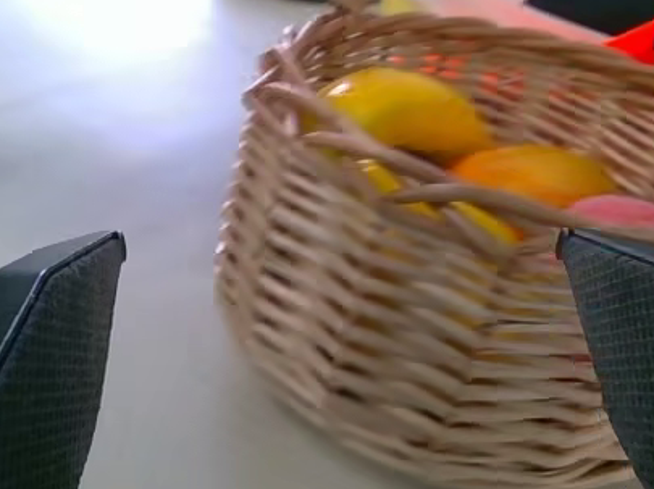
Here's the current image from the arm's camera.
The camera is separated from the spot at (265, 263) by 21 centimetres.
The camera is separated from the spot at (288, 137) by 19 centimetres.
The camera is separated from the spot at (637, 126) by 29 centimetres.
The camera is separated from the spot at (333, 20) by 27 centimetres.
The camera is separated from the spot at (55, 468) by 7 centimetres.
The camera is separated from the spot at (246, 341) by 22 centimetres.
